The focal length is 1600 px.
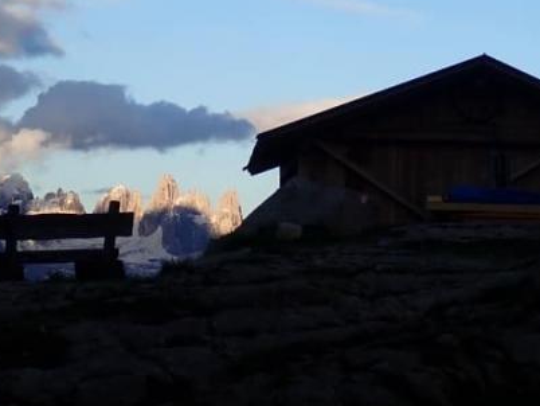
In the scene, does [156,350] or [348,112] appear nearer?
[156,350]

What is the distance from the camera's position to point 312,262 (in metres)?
27.4

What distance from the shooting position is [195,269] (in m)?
27.7

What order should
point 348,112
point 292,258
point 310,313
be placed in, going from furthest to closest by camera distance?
point 348,112, point 292,258, point 310,313

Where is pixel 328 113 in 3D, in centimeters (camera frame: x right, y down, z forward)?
(143, -218, 3929)

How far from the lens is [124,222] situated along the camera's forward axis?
105ft

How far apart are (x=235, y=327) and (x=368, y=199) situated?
18.0 m

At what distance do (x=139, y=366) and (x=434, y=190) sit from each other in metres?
21.4

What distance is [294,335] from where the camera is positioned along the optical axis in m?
21.4

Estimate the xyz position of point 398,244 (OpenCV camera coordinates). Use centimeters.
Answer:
(236, 75, 2983)

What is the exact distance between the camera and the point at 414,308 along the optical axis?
906 inches

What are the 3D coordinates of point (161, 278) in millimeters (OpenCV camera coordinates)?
(-1805, 1268, 26802)

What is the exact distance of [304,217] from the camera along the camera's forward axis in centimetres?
3798

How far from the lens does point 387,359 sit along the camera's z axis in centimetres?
1884

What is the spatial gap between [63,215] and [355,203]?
10075 mm

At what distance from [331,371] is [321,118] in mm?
21010

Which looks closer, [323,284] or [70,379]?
[70,379]

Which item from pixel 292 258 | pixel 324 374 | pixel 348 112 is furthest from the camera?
pixel 348 112

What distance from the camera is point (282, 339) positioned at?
834 inches

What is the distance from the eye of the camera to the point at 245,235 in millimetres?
36380

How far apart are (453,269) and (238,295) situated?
14.1 ft

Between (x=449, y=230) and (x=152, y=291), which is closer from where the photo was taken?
(x=152, y=291)

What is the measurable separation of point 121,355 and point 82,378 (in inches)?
39.2
